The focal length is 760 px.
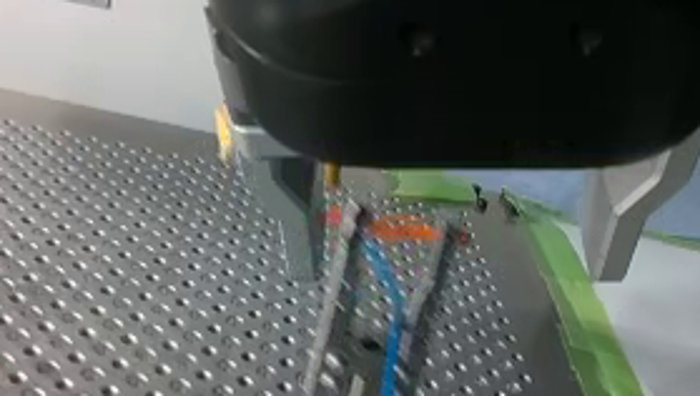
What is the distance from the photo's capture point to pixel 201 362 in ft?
1.28

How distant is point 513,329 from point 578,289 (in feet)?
0.33

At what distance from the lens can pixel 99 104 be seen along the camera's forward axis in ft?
3.70

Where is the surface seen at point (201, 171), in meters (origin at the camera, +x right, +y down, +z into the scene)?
(-0.114, -0.020, 0.600)

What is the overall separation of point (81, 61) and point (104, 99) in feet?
0.19

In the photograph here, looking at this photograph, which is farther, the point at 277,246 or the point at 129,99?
the point at 129,99

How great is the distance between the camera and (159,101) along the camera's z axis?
1136mm

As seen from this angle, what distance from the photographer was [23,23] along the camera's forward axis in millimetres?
1081

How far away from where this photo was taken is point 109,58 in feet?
3.62

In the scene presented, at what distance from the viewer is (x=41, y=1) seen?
107.0 cm

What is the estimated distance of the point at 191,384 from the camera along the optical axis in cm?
37.4

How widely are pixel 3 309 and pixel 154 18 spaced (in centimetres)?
76.2

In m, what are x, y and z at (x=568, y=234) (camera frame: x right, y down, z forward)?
(0.191, 0.032, 0.655)

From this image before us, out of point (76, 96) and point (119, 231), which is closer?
point (119, 231)

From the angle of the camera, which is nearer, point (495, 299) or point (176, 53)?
point (495, 299)

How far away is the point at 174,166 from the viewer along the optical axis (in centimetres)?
59.4

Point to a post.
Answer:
[329, 286]

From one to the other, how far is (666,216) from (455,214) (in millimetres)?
256
